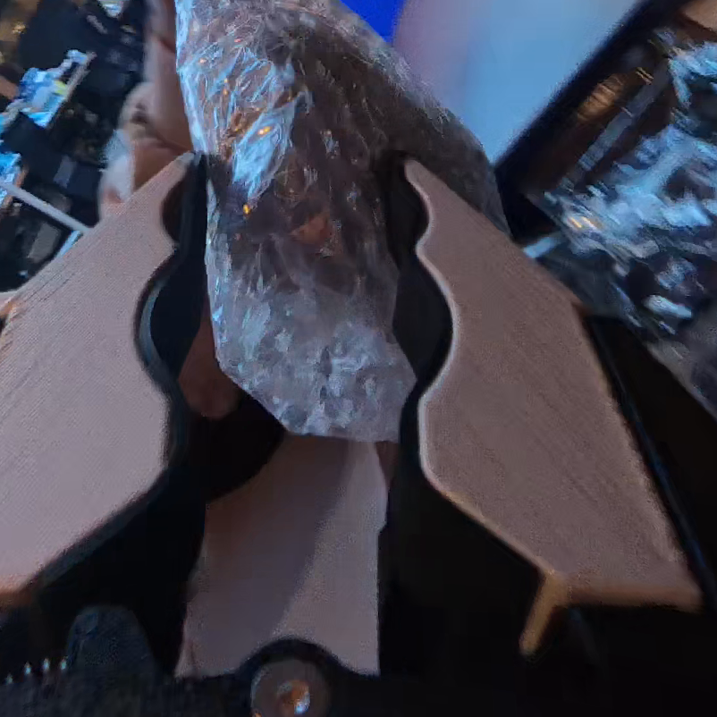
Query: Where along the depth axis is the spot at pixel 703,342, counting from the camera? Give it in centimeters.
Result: It's roughly 17.2 cm from the lens.
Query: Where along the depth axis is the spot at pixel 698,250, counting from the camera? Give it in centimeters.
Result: It's roughly 19.8 cm from the lens.
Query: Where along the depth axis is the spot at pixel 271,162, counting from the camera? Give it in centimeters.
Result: It's roughly 12.5 cm from the lens.
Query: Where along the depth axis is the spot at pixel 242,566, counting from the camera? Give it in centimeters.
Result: It's roughly 40.6 cm from the lens.
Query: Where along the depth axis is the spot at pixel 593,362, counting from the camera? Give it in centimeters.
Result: It's roughly 9.0 cm from the lens.
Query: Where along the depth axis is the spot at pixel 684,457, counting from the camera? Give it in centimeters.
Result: It's roughly 8.1 cm from the lens.
